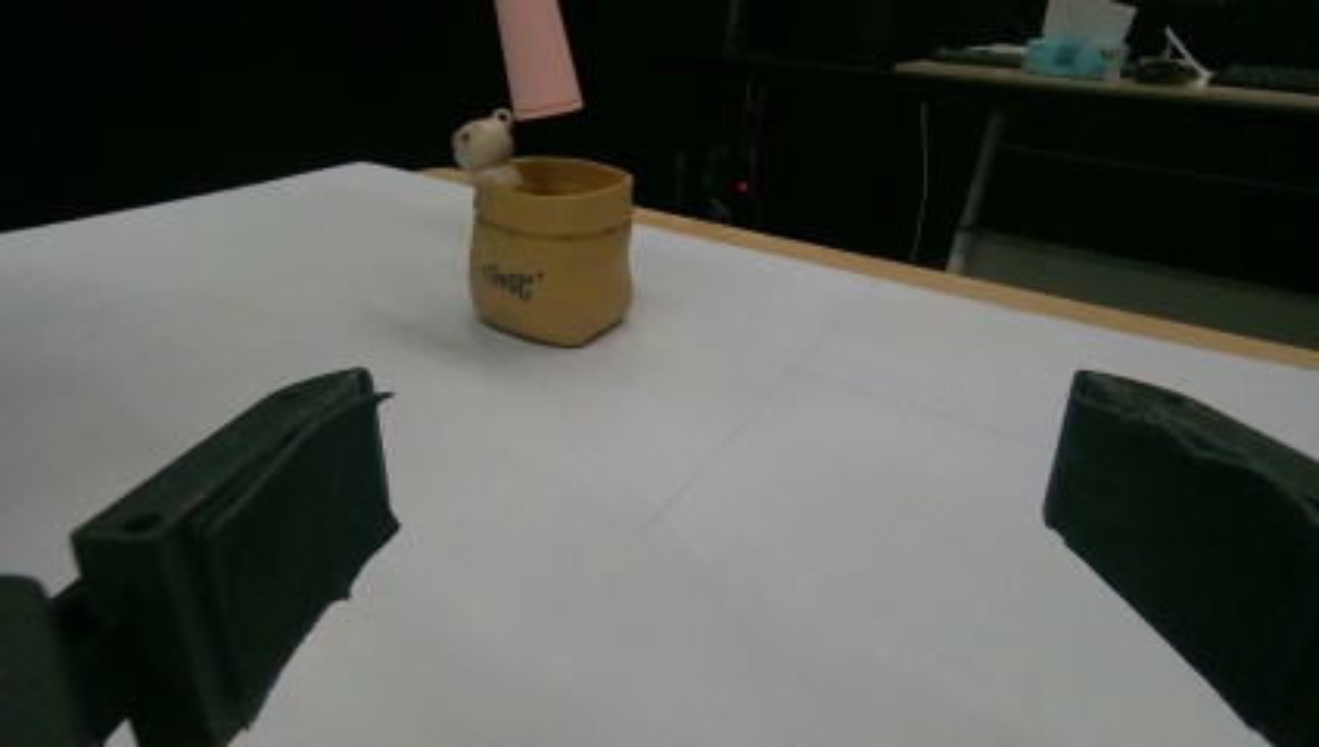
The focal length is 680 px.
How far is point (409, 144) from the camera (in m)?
1.25
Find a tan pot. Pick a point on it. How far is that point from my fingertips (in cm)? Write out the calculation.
Where the fingertips would meet: at (711, 412), depth ≈ 11.2 cm
Tan pot: at (552, 253), depth ≈ 31.2 cm
Ahead = object depth - fingertip depth = 31.2 - 11.2 = 20.0 cm
Right of the fingertips ≈ -5.8 cm
Down from the fingertips ≈ -6.1 cm
Distance = √(ahead² + right² + down²) = √(20.0² + (-5.8)² + (-6.1)²) = 21.7 cm
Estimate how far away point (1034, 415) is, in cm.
29.5
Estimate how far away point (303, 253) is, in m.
0.44
